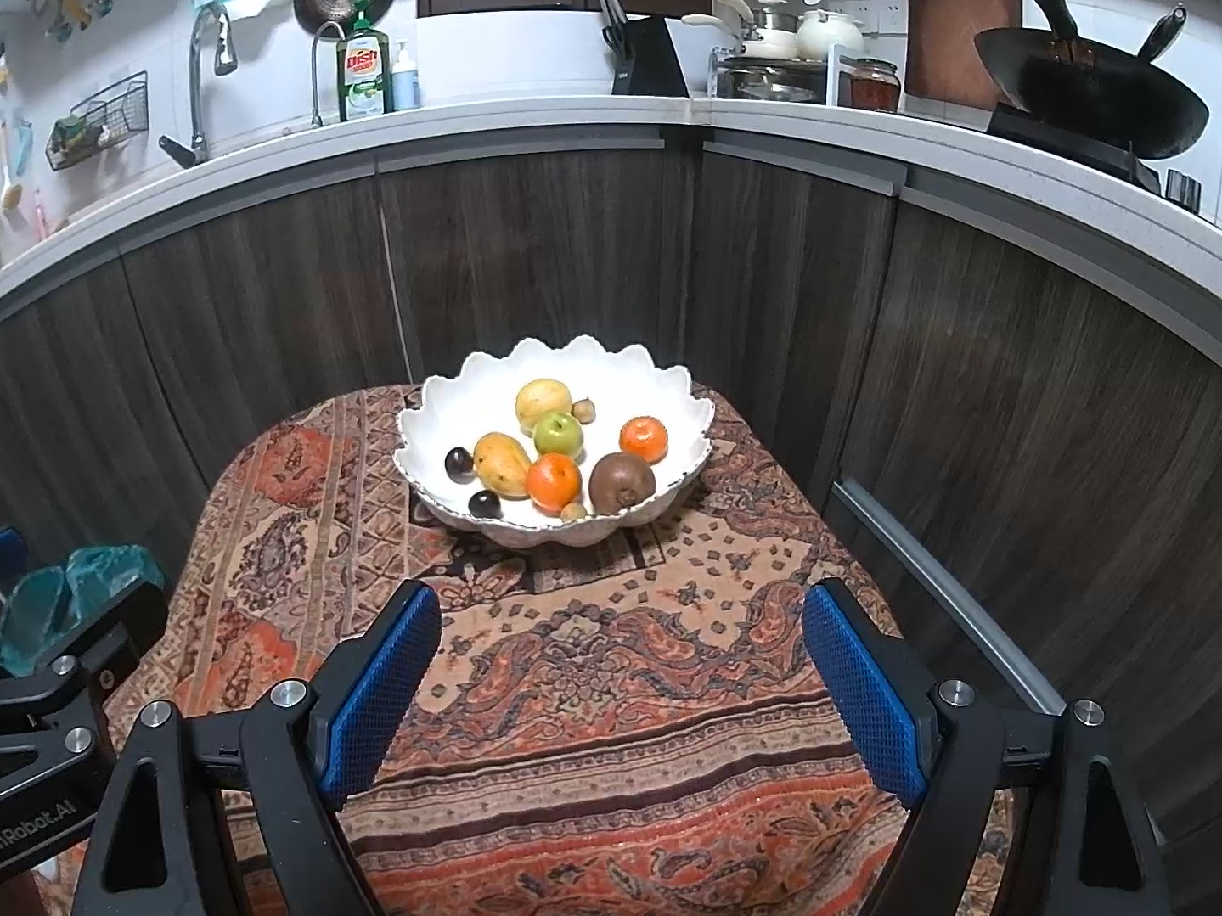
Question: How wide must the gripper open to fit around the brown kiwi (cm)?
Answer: approx. 5.3 cm

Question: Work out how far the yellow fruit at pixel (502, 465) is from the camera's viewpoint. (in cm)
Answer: approx. 44.3 cm

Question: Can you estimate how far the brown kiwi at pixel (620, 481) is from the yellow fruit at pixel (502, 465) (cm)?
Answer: approx. 11.0 cm

